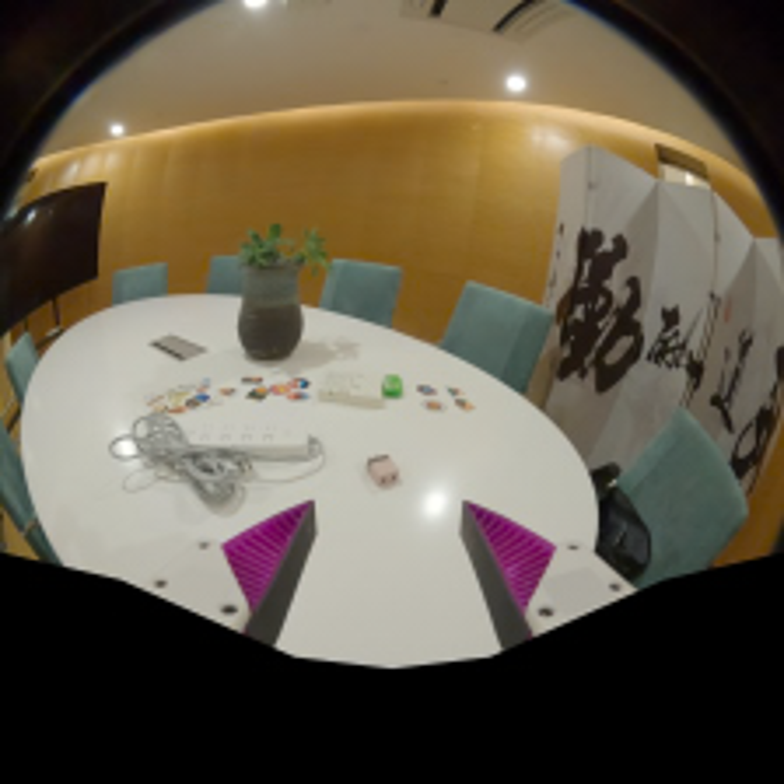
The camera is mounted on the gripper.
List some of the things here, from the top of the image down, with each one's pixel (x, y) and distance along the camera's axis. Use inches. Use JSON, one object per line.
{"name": "green plant", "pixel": [271, 250], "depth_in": 27.2}
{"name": "teal chair", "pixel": [225, 278], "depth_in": 66.4}
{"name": "teal chair", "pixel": [365, 292], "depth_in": 65.5}
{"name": "dark ceramic vase", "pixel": [271, 323], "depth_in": 30.3}
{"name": "teal chair", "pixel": [502, 334], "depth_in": 50.4}
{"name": "white power strip", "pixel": [341, 386], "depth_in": 28.0}
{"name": "white power strip", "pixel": [264, 439], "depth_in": 19.7}
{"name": "pink charger", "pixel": [383, 470], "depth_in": 19.4}
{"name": "black bag", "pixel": [621, 533], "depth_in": 19.4}

